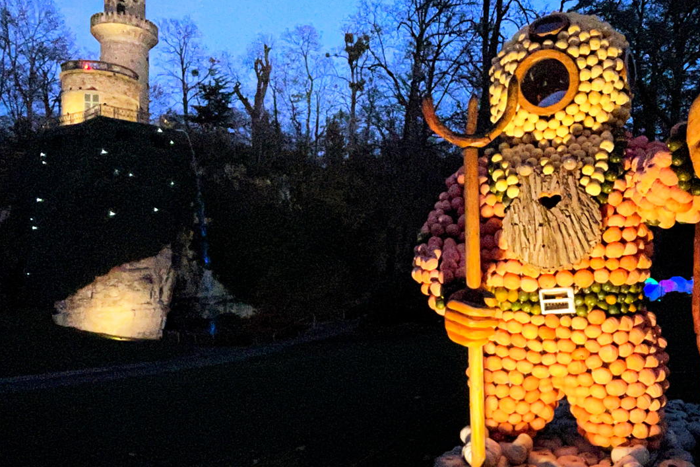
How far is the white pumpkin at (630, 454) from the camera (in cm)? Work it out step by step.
Endpoints: (610, 453), (650, 455)
True size: about 19.0 cm
Size in the image = sqrt((650 - 610)^2 + (455 - 453)^2) = 40 px
Focal length: about 560 px
Depth = focal length * true size / size in the image = 560 * 19.0 / 40 = 266.0 cm
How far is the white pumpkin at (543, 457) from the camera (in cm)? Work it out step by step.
Endpoints: (527, 462), (555, 455)
True size: about 14.3 cm
Size in the image = sqrt((555 - 527)^2 + (462 - 455)^2) = 29 px
Depth = focal length * true size / size in the image = 560 * 14.3 / 29 = 276.1 cm
